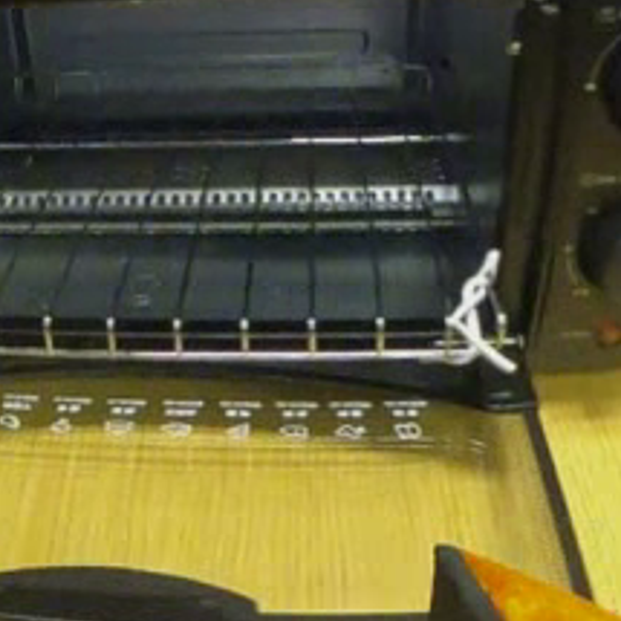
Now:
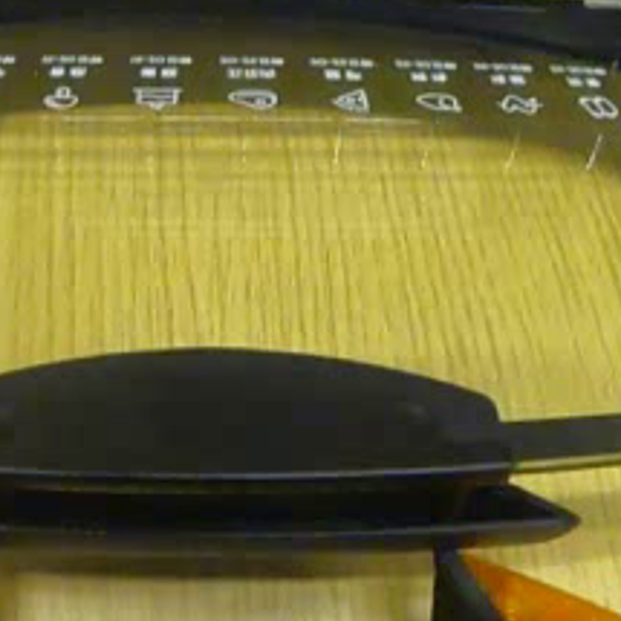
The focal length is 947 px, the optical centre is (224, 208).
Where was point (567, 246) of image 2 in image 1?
[399, 510]
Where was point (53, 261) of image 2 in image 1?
[64, 515]
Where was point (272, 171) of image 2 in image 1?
[205, 472]
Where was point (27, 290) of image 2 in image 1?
[47, 531]
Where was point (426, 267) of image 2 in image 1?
[298, 523]
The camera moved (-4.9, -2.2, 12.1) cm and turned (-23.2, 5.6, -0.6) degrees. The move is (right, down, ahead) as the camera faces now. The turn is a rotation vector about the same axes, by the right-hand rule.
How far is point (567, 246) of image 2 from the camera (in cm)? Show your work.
Same point in image 1: (399, 510)
Lens distortion: too large to triangulate
Estimated depth ≈ 20.0 cm
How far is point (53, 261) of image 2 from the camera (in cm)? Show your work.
Same point in image 1: (64, 515)
Lens distortion: too large to triangulate
Estimated depth ≈ 19.3 cm
